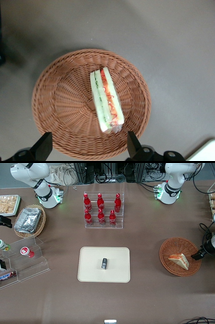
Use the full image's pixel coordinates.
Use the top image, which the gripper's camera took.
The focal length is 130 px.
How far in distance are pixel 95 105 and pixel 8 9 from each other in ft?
1.04

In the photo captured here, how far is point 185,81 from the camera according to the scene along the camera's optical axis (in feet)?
1.25

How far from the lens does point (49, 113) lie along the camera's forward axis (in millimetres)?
348

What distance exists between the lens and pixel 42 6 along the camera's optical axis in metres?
0.32

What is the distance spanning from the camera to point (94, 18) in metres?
0.33

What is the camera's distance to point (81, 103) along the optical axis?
35.7cm

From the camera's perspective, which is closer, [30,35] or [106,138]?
[30,35]

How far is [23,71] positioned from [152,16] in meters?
0.37

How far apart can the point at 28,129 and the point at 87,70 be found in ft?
0.83

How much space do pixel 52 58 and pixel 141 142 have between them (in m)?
0.37

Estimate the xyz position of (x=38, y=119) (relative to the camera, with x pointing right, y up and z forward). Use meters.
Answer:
(-0.174, -0.093, 0.321)

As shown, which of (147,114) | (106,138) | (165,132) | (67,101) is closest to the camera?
(147,114)

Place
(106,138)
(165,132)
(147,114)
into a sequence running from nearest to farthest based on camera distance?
(147,114) < (106,138) < (165,132)

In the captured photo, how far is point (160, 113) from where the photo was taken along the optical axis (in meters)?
0.40

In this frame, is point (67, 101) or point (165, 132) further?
point (165, 132)

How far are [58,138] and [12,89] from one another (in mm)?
186

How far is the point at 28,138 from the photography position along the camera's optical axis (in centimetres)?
38.8

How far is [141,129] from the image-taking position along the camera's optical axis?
0.34 meters

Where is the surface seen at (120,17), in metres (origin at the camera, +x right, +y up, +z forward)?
(0.031, 0.167, 0.337)

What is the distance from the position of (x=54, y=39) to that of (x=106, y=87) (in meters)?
0.19

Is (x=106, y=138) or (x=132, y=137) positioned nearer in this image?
(x=132, y=137)

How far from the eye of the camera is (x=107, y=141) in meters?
0.37

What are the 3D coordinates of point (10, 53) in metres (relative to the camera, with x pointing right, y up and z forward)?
(-0.257, 0.076, 0.339)
